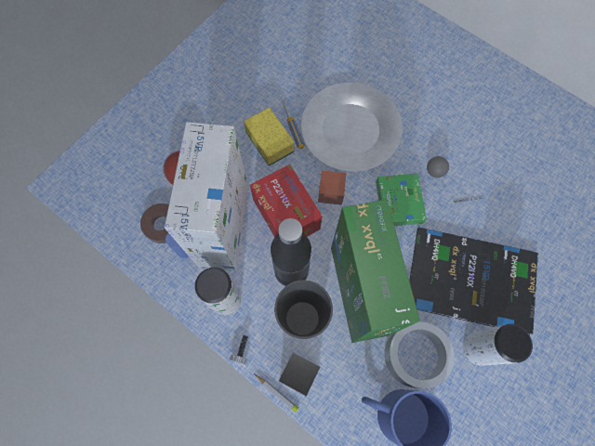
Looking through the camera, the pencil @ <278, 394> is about 0.738m away.
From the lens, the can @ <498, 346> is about 0.643m away.
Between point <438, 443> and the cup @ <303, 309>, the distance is 0.281m.
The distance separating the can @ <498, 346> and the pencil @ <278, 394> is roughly 0.338m.
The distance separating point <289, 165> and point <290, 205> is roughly 0.073m.
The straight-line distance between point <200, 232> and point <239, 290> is 0.222m.
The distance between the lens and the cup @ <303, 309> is 0.785m.
